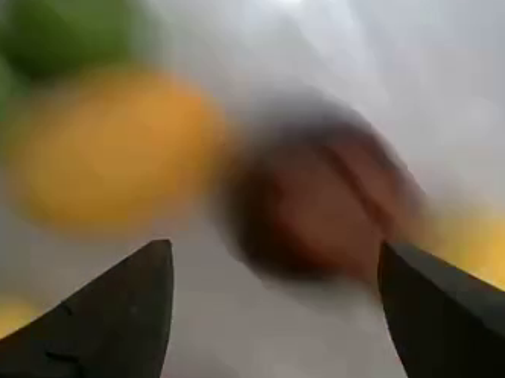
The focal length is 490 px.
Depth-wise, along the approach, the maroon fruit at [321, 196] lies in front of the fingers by 7.0 cm.
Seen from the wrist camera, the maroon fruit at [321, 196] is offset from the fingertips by 2.3 cm to the right.
